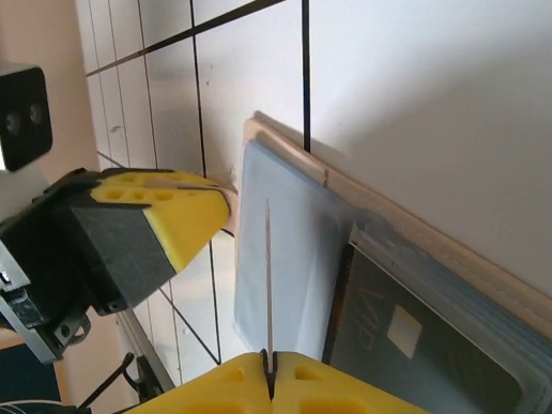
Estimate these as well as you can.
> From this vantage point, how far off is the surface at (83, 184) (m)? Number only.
0.211
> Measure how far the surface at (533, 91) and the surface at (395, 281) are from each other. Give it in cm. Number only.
5.4
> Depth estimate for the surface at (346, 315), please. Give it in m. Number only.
0.131
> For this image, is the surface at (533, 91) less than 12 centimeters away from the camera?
yes
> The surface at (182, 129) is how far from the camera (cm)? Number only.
25.8
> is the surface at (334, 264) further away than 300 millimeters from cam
no
